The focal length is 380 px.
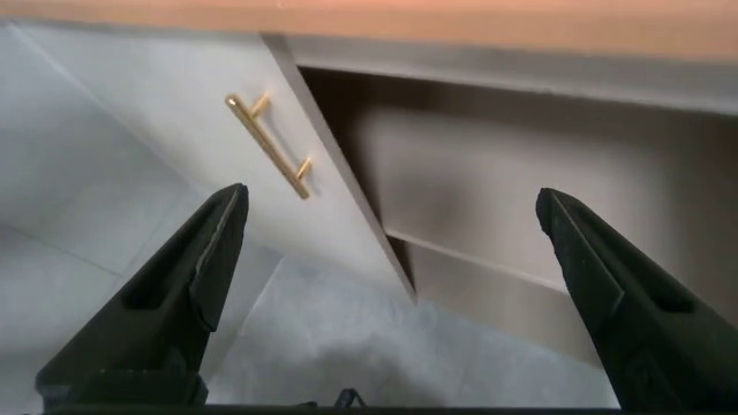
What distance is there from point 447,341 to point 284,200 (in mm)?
507

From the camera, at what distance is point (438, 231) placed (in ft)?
1.699

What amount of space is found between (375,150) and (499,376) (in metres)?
0.523

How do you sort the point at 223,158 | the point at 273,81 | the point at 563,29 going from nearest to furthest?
the point at 563,29 → the point at 273,81 → the point at 223,158

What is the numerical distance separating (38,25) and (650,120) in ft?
2.463

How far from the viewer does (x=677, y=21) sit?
13.2 centimetres

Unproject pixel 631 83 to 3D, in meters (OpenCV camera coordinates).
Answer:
(0.118, -0.055, 0.167)

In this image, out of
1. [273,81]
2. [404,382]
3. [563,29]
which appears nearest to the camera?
[563,29]

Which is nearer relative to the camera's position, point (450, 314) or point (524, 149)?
point (524, 149)

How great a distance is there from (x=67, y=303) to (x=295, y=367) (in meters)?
0.483

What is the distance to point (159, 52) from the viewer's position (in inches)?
12.61

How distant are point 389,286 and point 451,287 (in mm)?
126

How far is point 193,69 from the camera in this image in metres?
0.321

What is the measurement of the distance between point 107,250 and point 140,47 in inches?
17.33

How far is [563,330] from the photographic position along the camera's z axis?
648mm

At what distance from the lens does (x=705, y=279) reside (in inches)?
15.50

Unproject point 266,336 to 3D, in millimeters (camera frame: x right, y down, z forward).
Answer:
(-255, 328, 953)

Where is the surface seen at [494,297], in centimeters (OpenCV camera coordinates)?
(23.8, 17.2, 70.9)

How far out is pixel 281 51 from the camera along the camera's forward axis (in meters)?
0.267

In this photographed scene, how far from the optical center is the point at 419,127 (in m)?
0.620

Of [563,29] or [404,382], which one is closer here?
[563,29]

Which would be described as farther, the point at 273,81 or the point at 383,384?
the point at 383,384

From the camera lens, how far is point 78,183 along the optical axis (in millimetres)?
563
